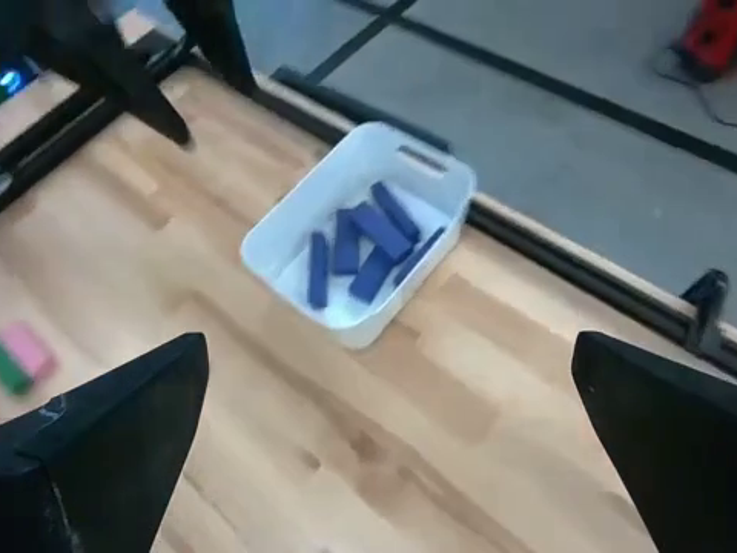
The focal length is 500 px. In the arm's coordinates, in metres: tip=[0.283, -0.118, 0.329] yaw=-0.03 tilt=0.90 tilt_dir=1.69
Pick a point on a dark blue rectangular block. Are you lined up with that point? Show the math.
Dark blue rectangular block: pixel (318, 240)
Going straight down, the gripper lands at: (441, 505)
Offset right in the image: about -0.104 m
Offset up in the image: about 0.244 m
Image right, in the arm's axes = (cos(yaw), sin(yaw)) = (cos(-0.03), sin(-0.03)) = (1.000, -0.030)
Image up, in the arm's axes = (-sin(yaw), cos(yaw)) = (0.030, 1.000)
Move = offset right * image right + offset up * image up = -0.104 * (1.000, -0.030) + 0.244 * (0.030, 1.000) = (-0.097, 0.247) m
Target = tip + move = (0.283, -0.118) + (-0.097, 0.247) = (0.186, 0.129) m
Distance to move = sqrt((-0.097)^2 + 0.247^2) = 0.265 m
Lined up (within 0.02 m)? 0.265 >= 0.02, so no
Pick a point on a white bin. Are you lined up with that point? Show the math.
White bin: pixel (380, 154)
Going straight down, the gripper lands at: (441, 505)
Offset right in the image: about -0.036 m
Offset up in the image: about 0.324 m
Image right, in the arm's axes = (cos(yaw), sin(yaw)) = (cos(-0.03), sin(-0.03)) = (1.000, -0.030)
Image up, in the arm's axes = (-sin(yaw), cos(yaw)) = (0.030, 1.000)
Move = offset right * image right + offset up * image up = -0.036 * (1.000, -0.030) + 0.324 * (0.030, 1.000) = (-0.026, 0.325) m
Target = tip + move = (0.283, -0.118) + (-0.026, 0.325) = (0.257, 0.207) m
Distance to move = sqrt((-0.026)^2 + 0.325^2) = 0.326 m
Lined up (within 0.02 m)? 0.326 >= 0.02, so no
